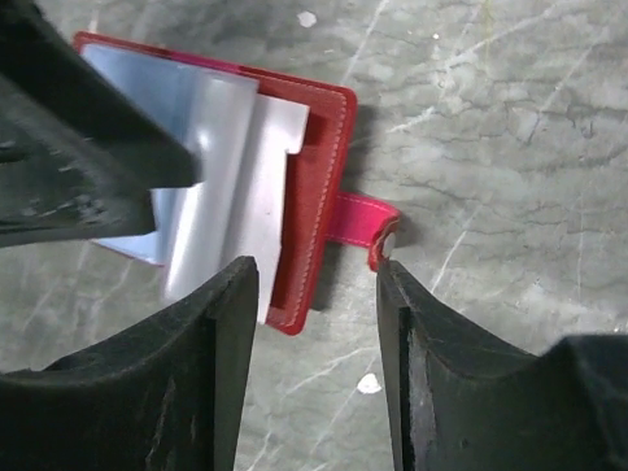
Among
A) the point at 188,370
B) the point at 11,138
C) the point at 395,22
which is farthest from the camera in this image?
the point at 395,22

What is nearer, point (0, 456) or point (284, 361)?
point (0, 456)

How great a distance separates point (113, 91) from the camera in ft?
0.607

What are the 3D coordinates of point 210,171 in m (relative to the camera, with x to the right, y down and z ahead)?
(-0.043, -0.027, 0.214)

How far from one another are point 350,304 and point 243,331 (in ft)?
0.350

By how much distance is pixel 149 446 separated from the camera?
6.4 centimetres

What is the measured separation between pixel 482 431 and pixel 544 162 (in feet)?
0.518

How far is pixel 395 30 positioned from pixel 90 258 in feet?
0.648

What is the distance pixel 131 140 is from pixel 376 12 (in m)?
0.108

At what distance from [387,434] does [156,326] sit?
16.1cm

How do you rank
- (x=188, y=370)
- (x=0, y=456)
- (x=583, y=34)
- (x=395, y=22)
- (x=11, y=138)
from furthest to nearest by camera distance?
(x=395, y=22), (x=583, y=34), (x=11, y=138), (x=188, y=370), (x=0, y=456)

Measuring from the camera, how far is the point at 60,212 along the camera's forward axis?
136 millimetres

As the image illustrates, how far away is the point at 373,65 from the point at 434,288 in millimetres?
94

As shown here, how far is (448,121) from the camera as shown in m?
0.196

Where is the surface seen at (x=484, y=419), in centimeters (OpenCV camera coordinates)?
(1.6, 1.8, 4.9)

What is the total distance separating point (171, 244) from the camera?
9.20 inches

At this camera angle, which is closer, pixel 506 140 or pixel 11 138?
pixel 11 138

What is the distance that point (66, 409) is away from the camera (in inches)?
1.87

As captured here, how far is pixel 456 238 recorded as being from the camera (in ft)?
0.662

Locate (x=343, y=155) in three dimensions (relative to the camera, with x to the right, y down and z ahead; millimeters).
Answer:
(11, -31, 197)

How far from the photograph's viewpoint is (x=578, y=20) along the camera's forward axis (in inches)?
6.77

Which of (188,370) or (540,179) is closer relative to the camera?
(188,370)

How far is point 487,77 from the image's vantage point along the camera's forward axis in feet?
0.614
